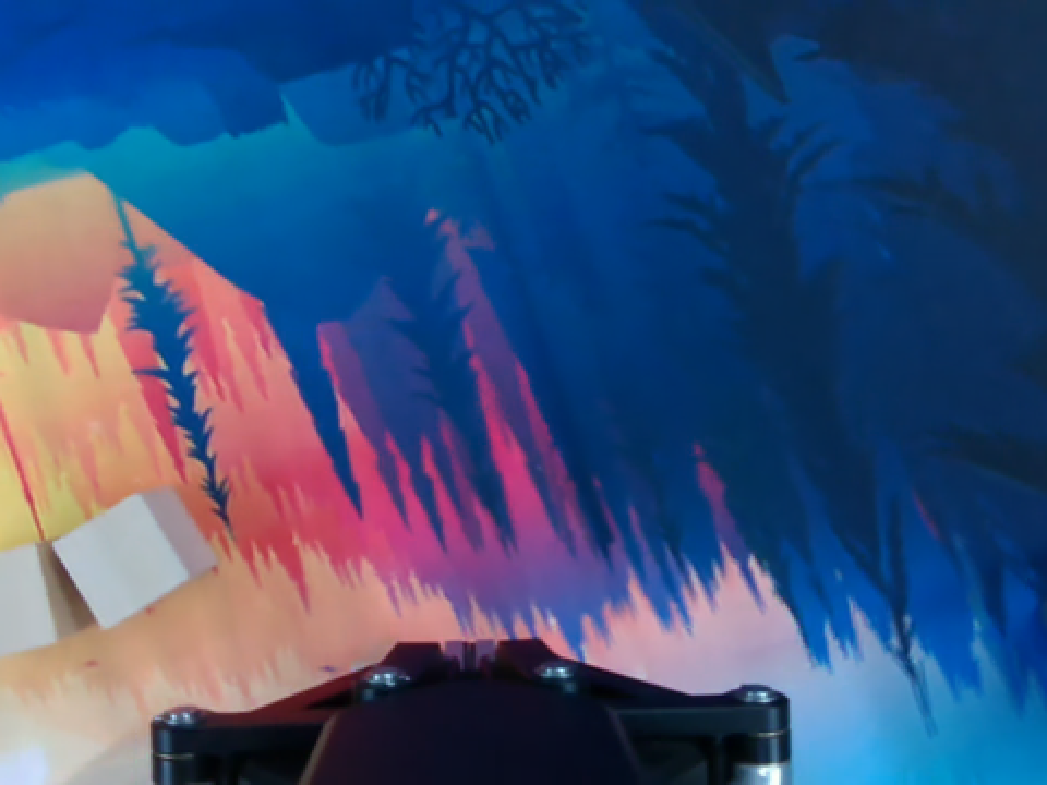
Could you tell me the width of the block at x=136, y=552 in inches?
Answer: 1.5 in.
